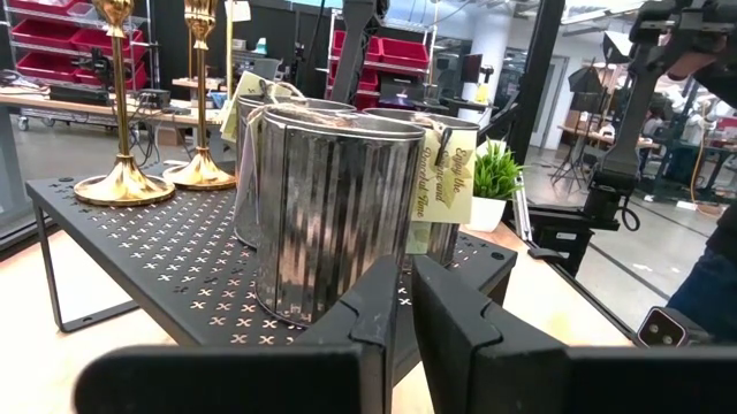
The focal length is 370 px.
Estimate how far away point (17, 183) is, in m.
2.286
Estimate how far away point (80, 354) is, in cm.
30.8
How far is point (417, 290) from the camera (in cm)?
9.3
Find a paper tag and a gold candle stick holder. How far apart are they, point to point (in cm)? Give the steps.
Paper tag: at (443, 189), depth ≈ 20.2 cm
Gold candle stick holder: at (123, 188), depth ≈ 27.3 cm
Gap in the image plane ≈ 22.2 cm
Depth gap = 27.3 - 20.2 = 7.1 cm
Total distance = √(gap in the image plane² + depth gap²) = √(22.2² + 7.1²) = 23.3 cm
